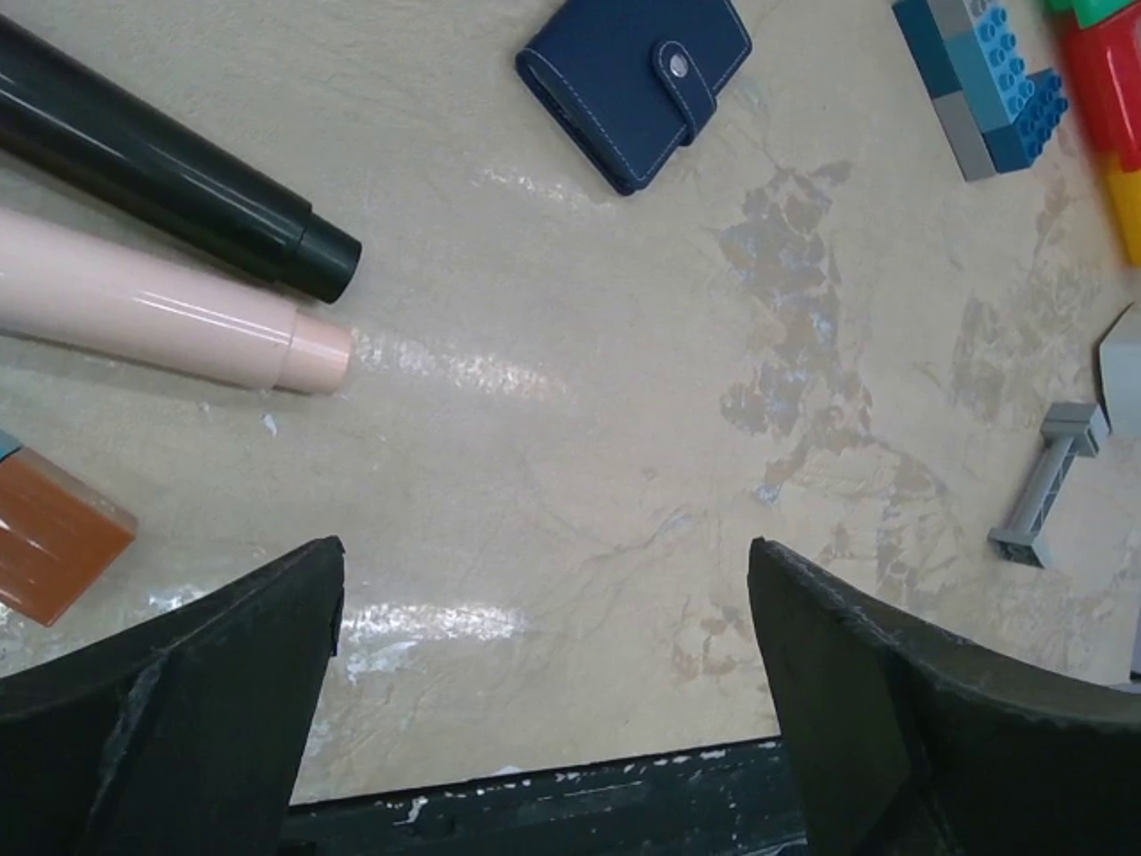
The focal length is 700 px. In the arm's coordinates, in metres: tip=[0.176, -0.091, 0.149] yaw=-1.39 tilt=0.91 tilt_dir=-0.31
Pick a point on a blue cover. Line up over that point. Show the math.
Blue cover: pixel (632, 72)
Going straight down, the gripper lands at: (367, 474)
Error right in the picture ~ 0.109 m
Error up in the picture ~ 0.167 m
Picture right, in the arm's axes = (cos(yaw), sin(yaw)) = (cos(-1.39), sin(-1.39)) = (0.180, -0.984)
Picture up, in the arm's axes = (-sin(yaw), cos(yaw)) = (0.984, 0.180)
Move = error right * picture right + error up * picture up = 0.109 * (0.180, -0.984) + 0.167 * (0.984, 0.180) = (0.184, -0.077) m
New position = tip + move = (0.176, -0.091) + (0.184, -0.077) = (0.360, -0.168) m
Length of the move = sqrt(0.184**2 + (-0.077)**2) = 0.199 m
Lined up already (within 0.02 m)? 0.199 >= 0.02, so no
